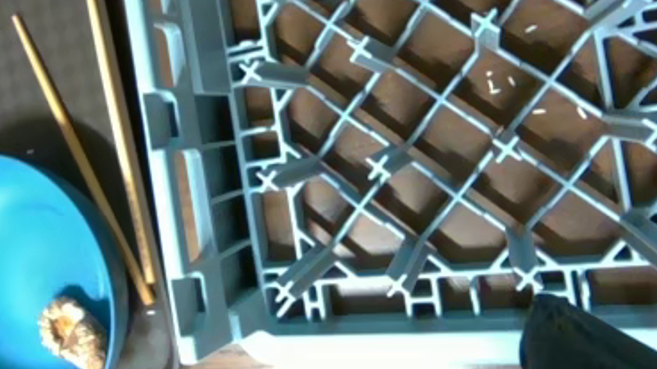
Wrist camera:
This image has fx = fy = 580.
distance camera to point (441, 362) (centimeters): 36.4
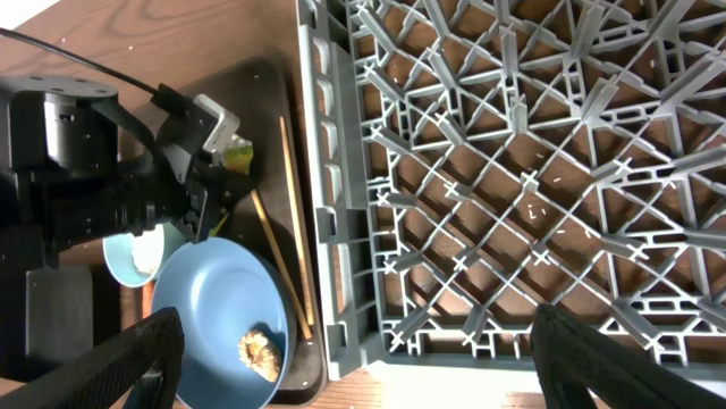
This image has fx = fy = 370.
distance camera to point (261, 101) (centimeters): 45.1
